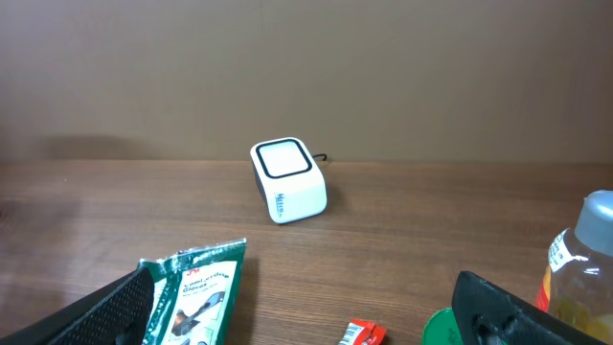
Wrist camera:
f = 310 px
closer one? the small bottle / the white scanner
the small bottle
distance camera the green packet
about 12.6 in
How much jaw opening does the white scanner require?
about 3.7 in
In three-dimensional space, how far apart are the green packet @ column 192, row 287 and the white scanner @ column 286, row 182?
about 7.3 in
